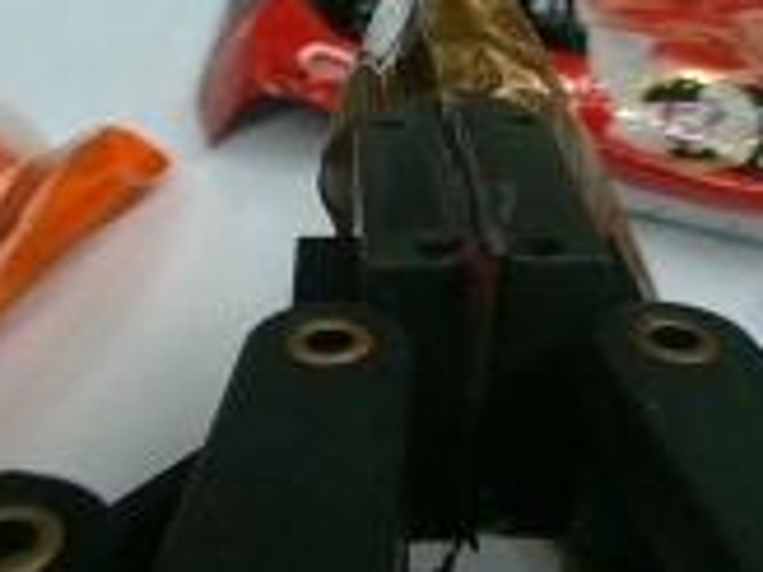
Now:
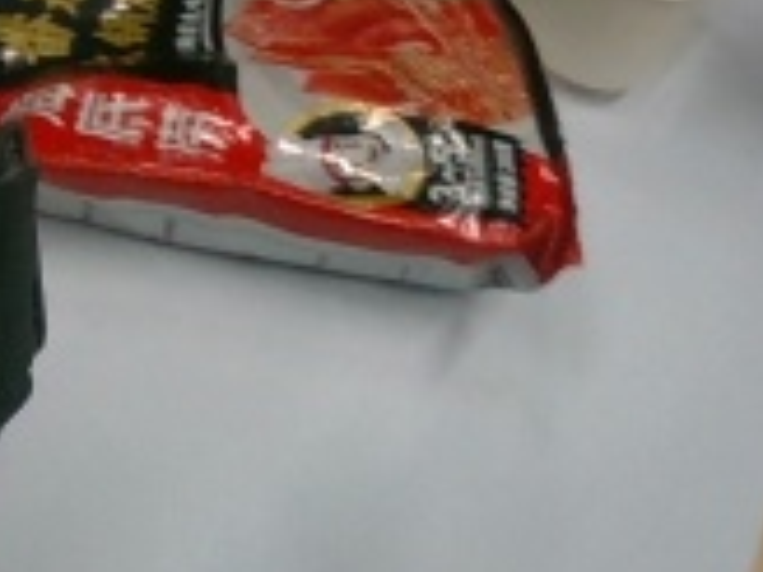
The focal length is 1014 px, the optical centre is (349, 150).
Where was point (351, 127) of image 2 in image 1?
[690, 93]
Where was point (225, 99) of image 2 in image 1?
[575, 62]
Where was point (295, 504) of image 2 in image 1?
hidden
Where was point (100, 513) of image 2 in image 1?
hidden
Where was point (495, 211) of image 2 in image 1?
out of view
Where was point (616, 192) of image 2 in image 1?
out of view
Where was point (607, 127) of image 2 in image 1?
out of view
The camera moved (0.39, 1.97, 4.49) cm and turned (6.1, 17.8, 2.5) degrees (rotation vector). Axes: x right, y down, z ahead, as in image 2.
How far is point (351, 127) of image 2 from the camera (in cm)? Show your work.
Same point in image 1: (690, 93)
Lens distortion: small
With the camera's turn undone = (690, 93) rotated by (-6.1, -17.8, -2.5) degrees = (362, 195)
Disparity in y = 195 − 127 = 68 px
Pixels from centre = 195 − 150 = 45 px
Depth = (focal length × move down − pixels from centre × move ahead) ÷ disparity = (1014 × 1.97 − 45 × 4.49) ÷ 68 = (1997.58 − 202.05) ÷ 68 = 1795.53 ÷ 68 = 26.4 cm
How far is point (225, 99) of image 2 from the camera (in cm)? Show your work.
Same point in image 1: (575, 62)
Lens distortion: small
With the camera's turn undone = (575, 62) rotated by (-6.1, -17.8, -2.5) degrees = (254, 169)
Disparity in y = 169 − 99 = 70 px
Pixels from centre = 169 − 150 = 19 px
Depth = (focal length × move down − pixels from centre × move ahead) ÷ disparity = (1014 × 1.97 − 19 × 4.49) ÷ 70 = (1997.58 − 85.31) ÷ 70 = 1912.27 ÷ 70 = 27.3 cm
